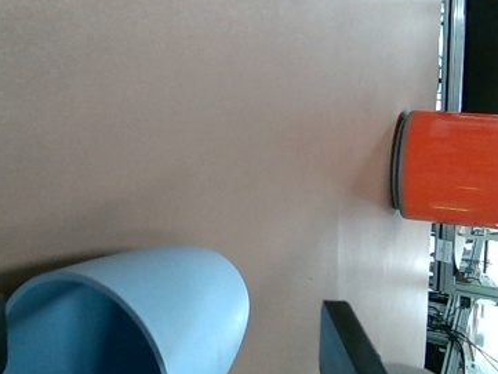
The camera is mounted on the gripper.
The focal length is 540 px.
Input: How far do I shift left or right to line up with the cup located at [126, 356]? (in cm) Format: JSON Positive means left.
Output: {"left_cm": 2.1}
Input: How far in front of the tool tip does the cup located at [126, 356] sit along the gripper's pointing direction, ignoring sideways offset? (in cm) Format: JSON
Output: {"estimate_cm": 6.2}
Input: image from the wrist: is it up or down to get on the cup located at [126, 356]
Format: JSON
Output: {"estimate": "down"}
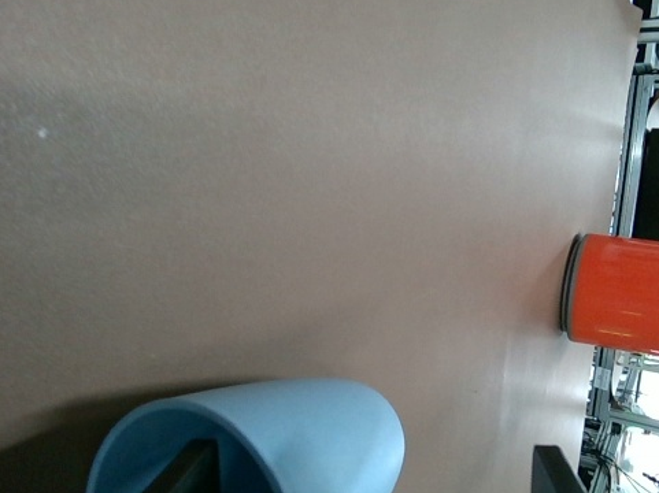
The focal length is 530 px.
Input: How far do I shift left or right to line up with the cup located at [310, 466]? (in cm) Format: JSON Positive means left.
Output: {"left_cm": 1.9}
